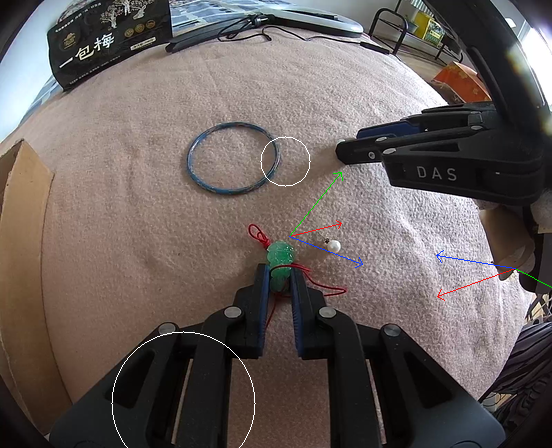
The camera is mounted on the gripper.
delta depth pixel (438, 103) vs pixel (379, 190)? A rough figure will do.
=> 10 centimetres
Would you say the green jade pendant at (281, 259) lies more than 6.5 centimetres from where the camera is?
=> yep
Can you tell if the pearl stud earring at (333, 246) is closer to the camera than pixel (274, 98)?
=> yep
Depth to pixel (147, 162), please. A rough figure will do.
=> 14 centimetres
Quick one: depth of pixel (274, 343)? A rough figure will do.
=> 11 centimetres
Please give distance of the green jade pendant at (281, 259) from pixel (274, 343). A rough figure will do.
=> 5 centimetres
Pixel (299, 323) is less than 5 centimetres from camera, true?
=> nope
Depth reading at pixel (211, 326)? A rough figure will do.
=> 7 centimetres
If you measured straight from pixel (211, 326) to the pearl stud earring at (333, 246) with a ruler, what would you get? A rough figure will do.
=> 9 centimetres
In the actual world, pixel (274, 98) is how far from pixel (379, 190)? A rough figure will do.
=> 13 centimetres
